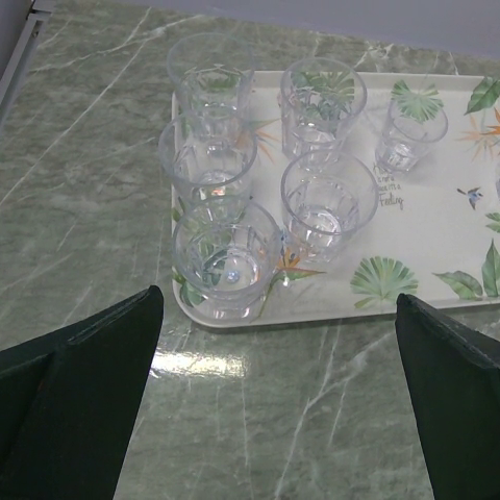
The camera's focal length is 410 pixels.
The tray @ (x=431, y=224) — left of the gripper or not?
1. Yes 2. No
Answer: 2.
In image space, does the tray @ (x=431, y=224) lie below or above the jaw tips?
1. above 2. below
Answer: 1.
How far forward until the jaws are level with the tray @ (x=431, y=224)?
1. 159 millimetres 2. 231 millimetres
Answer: 2.
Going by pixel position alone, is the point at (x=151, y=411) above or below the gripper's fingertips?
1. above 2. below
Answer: 2.
